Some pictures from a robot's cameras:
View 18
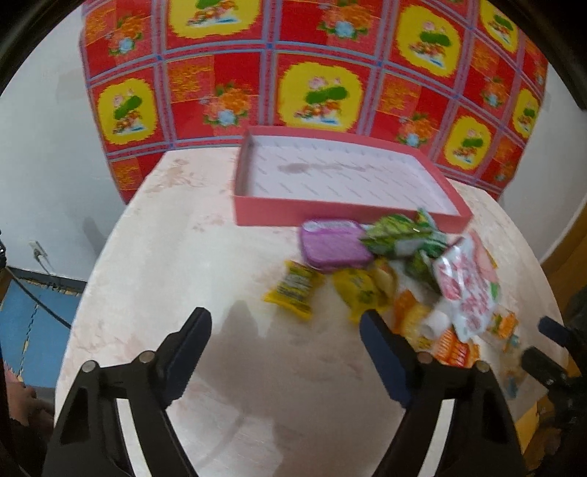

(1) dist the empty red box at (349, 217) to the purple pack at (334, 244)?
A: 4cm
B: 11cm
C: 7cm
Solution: A
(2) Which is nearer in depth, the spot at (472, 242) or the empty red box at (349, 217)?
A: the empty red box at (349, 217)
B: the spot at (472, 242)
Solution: B
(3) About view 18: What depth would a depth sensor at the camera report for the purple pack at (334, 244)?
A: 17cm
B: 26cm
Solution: A
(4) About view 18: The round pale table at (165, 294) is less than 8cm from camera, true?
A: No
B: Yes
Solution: A
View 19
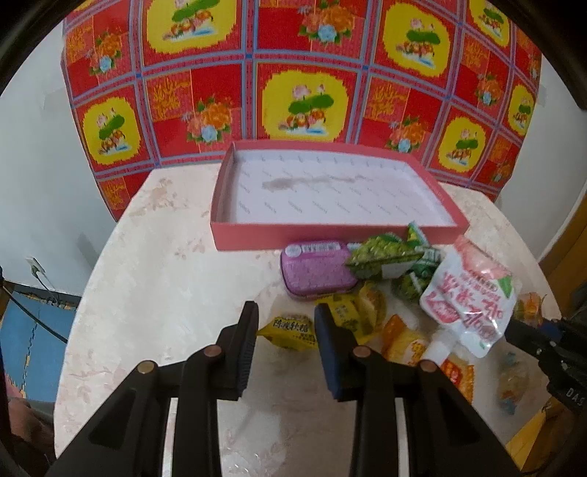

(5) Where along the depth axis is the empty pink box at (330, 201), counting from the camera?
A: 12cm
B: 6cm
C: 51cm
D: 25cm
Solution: D
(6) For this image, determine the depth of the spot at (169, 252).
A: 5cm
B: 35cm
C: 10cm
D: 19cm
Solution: D
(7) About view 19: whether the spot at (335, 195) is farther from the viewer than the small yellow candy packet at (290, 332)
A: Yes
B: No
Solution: A
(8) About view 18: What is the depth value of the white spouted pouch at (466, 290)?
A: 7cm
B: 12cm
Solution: B
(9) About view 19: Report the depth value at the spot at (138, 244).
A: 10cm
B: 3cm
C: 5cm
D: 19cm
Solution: D
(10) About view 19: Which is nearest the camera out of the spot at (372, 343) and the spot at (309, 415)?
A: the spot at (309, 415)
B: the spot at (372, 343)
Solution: A
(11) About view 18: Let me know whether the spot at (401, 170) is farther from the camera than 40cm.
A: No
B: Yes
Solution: A
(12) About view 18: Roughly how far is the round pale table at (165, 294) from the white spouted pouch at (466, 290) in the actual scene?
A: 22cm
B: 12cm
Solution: A
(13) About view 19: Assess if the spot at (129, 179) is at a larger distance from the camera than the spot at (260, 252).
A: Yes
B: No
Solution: A
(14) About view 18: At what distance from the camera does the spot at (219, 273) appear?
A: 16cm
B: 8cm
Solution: A
